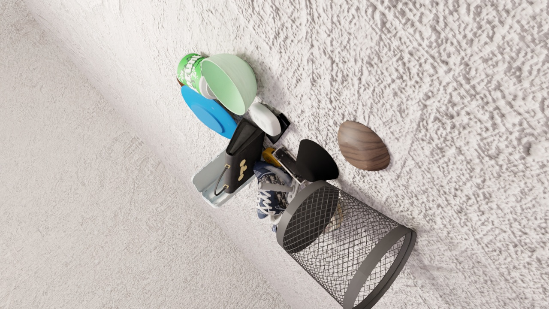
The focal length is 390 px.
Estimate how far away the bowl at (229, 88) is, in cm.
90.3
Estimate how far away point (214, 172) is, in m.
1.222
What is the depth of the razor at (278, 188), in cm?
107.5
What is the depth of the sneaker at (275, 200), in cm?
115.8
